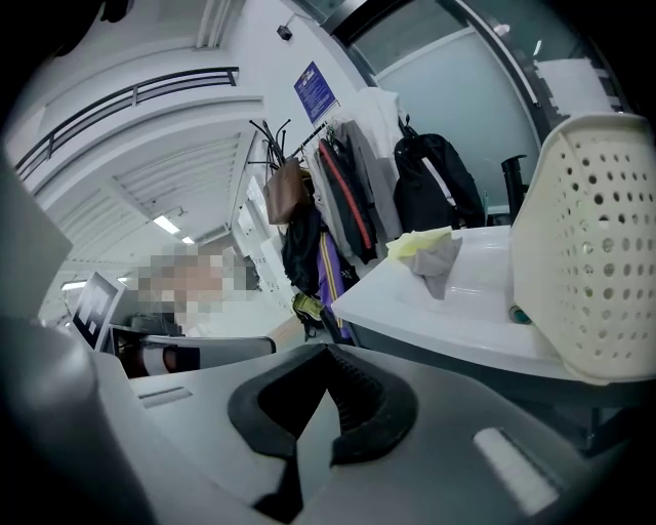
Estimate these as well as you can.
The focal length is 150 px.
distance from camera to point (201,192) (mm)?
2483 millimetres

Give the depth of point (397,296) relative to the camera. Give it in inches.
11 inches

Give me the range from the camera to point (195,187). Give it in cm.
220 centimetres

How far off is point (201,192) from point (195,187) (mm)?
296 millimetres

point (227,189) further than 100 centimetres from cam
Yes

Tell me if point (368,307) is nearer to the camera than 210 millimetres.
No

